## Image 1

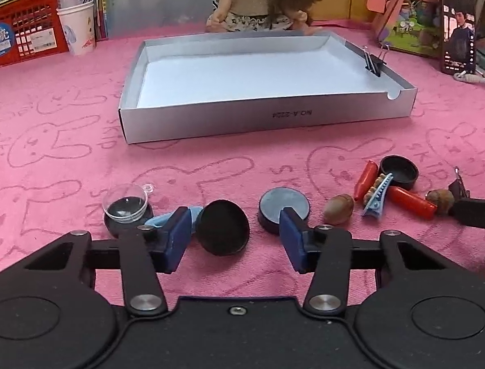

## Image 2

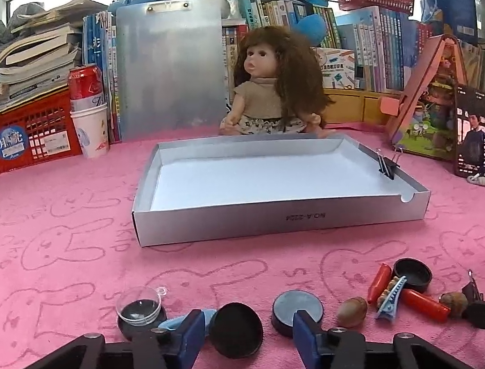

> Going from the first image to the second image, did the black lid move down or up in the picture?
down
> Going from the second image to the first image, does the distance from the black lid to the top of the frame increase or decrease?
decrease
